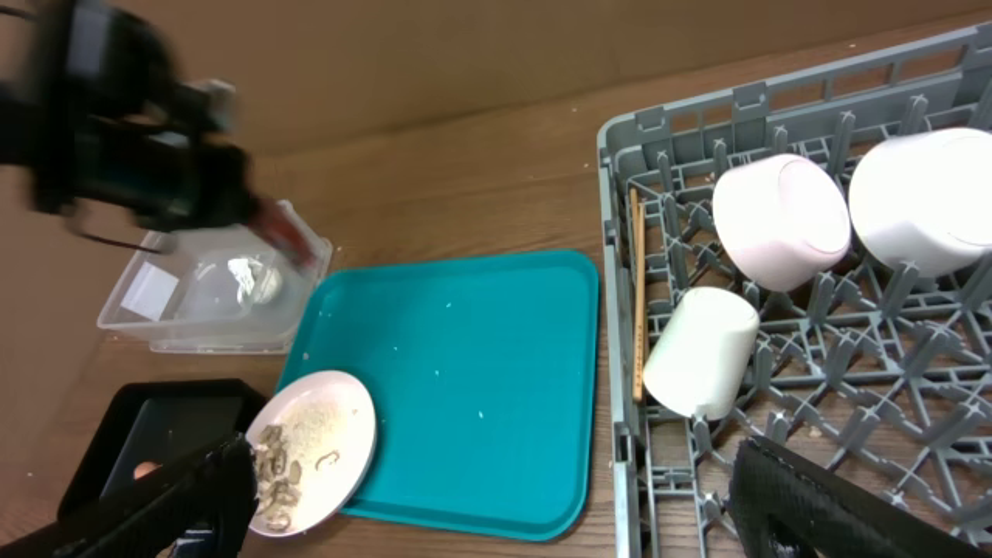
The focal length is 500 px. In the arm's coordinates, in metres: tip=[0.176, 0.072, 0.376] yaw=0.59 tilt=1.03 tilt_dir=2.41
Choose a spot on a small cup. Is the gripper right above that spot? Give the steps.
Small cup: at (698, 361)
Spot straight below the gripper: below the image
Error right in the image ≈ 0.047 m
Error up in the image ≈ 0.126 m
Image right, in the arm's axes = (cos(yaw), sin(yaw)) = (cos(0.59), sin(0.59)) = (0.831, 0.556)
Image up, in the arm's axes = (-sin(yaw), cos(yaw)) = (-0.556, 0.831)
Move = error right × image right + error up × image up = 0.047 × (0.831, 0.556) + 0.126 × (-0.556, 0.831) = (-0.031, 0.131) m
New position = tip + move = (0.176, 0.072) + (-0.031, 0.131) = (0.145, 0.203) m
Distance to move = √((-0.031)² + 0.131²) = 0.135 m
Lined up (within 0.02 m)? 0.135 ≥ 0.02, so no
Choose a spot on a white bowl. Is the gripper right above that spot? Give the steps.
White bowl: at (921, 180)
Spot straight below the gripper: below the image
Error right in the image ≈ 0.224 m
Error up in the image ≈ 0.236 m
Image right, in the arm's axes = (cos(yaw), sin(yaw)) = (cos(0.59), sin(0.59)) = (0.831, 0.556)
Image up, in the arm's axes = (-sin(yaw), cos(yaw)) = (-0.556, 0.831)
Move = error right × image right + error up × image up = 0.224 × (0.831, 0.556) + 0.236 × (-0.556, 0.831) = (0.055, 0.321) m
New position = tip + move = (0.176, 0.072) + (0.055, 0.321) = (0.231, 0.393) m
Distance to move = √(0.055² + 0.321²) = 0.326 m
Lined up (within 0.02 m)? 0.326 ≥ 0.02, so no
